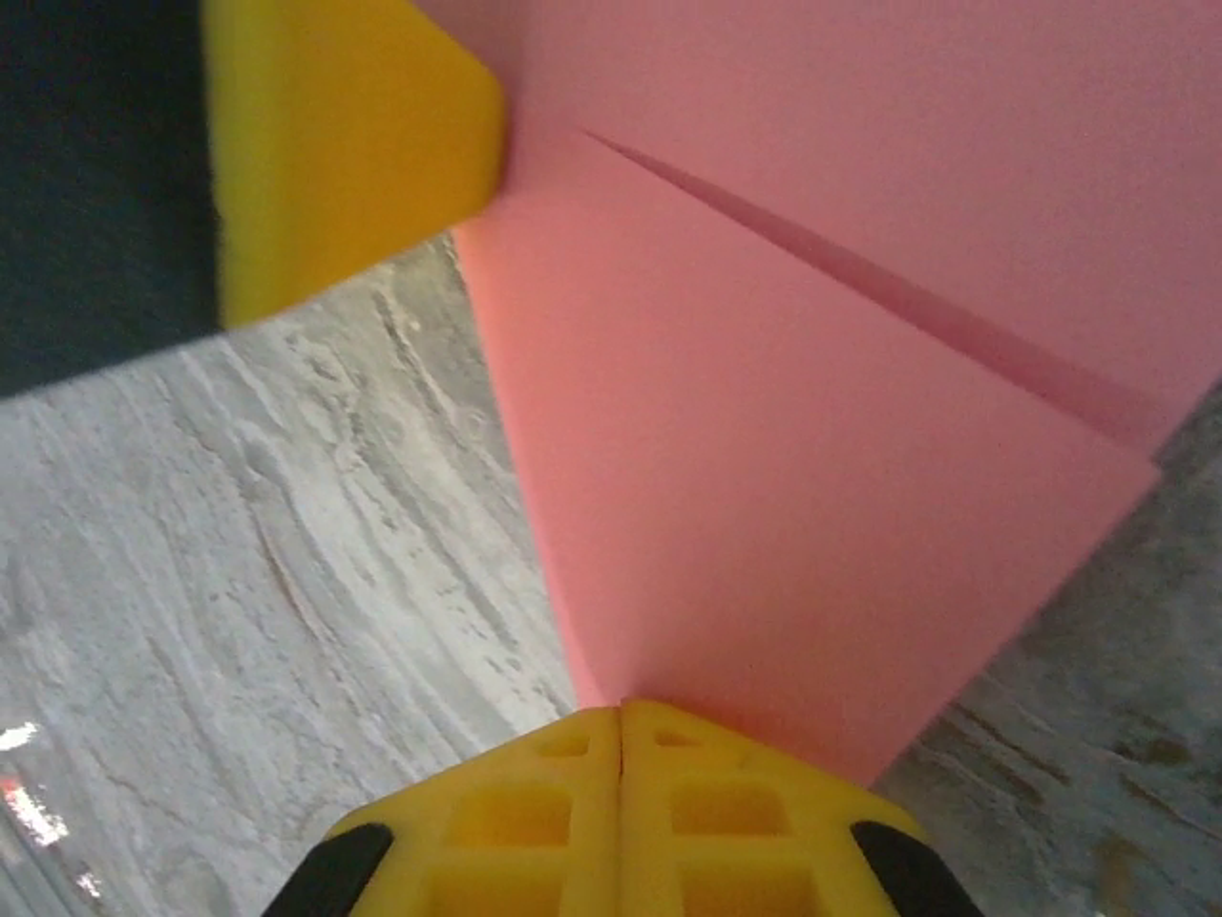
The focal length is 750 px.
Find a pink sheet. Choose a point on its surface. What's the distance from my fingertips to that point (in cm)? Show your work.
Where the fingertips would meet: at (621, 741), depth ≈ 9.3 cm
Pink sheet: at (804, 514), depth ≈ 7.9 cm
Forward = object depth - fingertip depth = 7.9 - 9.3 = -1.4 cm
Right of the fingertips ≈ 1.9 cm
Down from the fingertips ≈ -3.0 cm
Straight-line distance = sqrt(forward^2 + right^2 + down^2) = sqrt((-1.4)^2 + 1.9^2 + (-3.0)^2) = 3.8 cm
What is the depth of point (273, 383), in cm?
12.7
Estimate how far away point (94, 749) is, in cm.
20.2
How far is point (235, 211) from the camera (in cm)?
6.2
